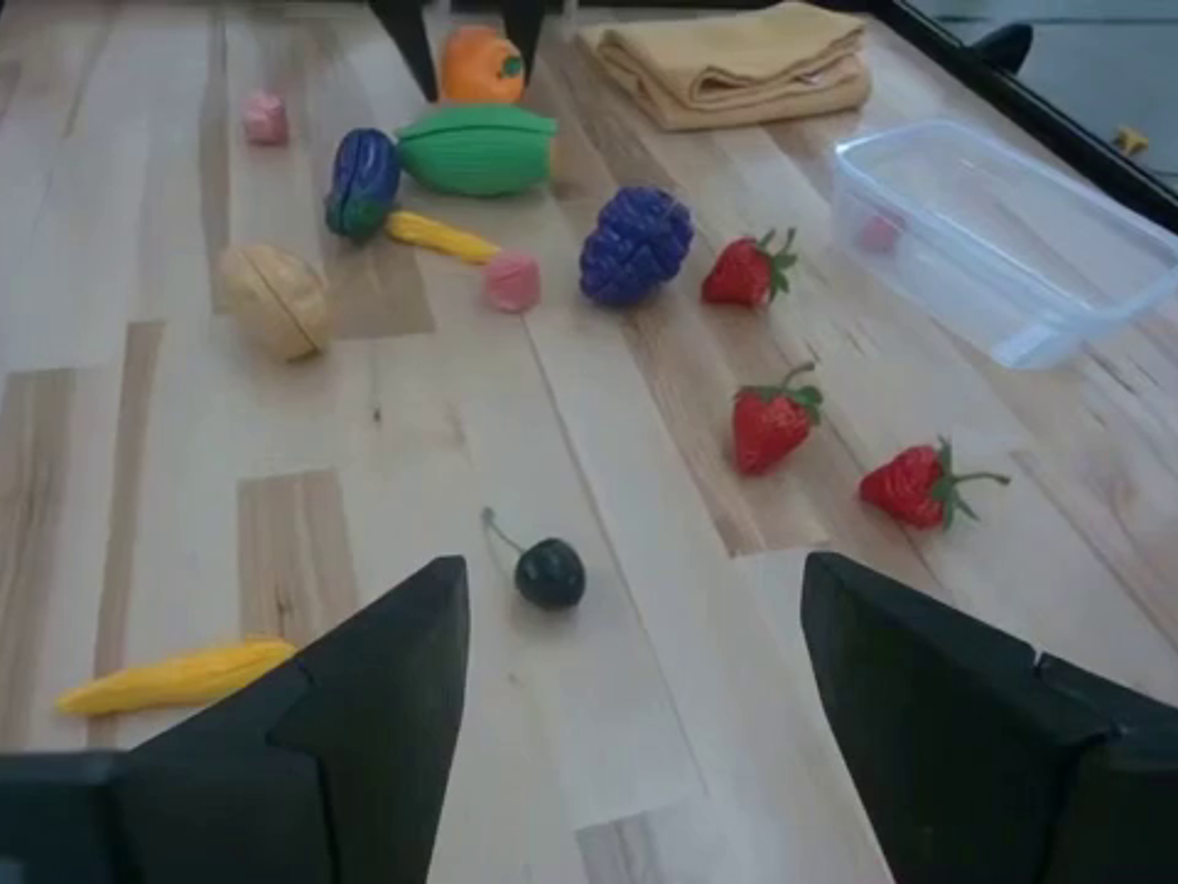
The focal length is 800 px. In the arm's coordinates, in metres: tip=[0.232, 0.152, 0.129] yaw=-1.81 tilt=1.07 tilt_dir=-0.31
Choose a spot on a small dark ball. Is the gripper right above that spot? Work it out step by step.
Small dark ball: at (550, 575)
Going straight down, the gripper lands at: (522, 863)
Offset right in the picture: about 0.005 m
Offset up in the picture: about 0.086 m
Picture right, in the arm's axes = (cos(yaw), sin(yaw)) = (cos(-1.81), sin(-1.81)) = (-0.237, -0.972)
Picture up, in the arm's axes = (-sin(yaw), cos(yaw)) = (0.972, -0.237)
Move = offset right * picture right + offset up * picture up = 0.005 * (-0.237, -0.972) + 0.086 * (0.972, -0.237) = (0.082, -0.025) m
Target = tip + move = (0.232, 0.152) + (0.082, -0.025) = (0.314, 0.127) m
Distance to move = sqrt(0.082^2 + (-0.025)^2) = 0.086 m
Lined up (within 0.02 m)? 0.086 >= 0.02, so no
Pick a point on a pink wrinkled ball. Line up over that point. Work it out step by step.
Pink wrinkled ball: at (514, 293)
Going straight down, the gripper lands at: (522, 863)
Offset right in the picture: about -0.014 m
Offset up in the picture: about 0.249 m
Picture right, in the arm's axes = (cos(yaw), sin(yaw)) = (cos(-1.81), sin(-1.81)) = (-0.237, -0.972)
Picture up, in the arm's axes = (-sin(yaw), cos(yaw)) = (0.972, -0.237)
Move = offset right * picture right + offset up * picture up = -0.014 * (-0.237, -0.972) + 0.249 * (0.972, -0.237) = (0.245, -0.045) m
Target = tip + move = (0.232, 0.152) + (0.245, -0.045) = (0.477, 0.107) m
Distance to move = sqrt(0.245^2 + (-0.045)^2) = 0.249 m
Lined up already (within 0.02 m)? 0.249 >= 0.02, so no
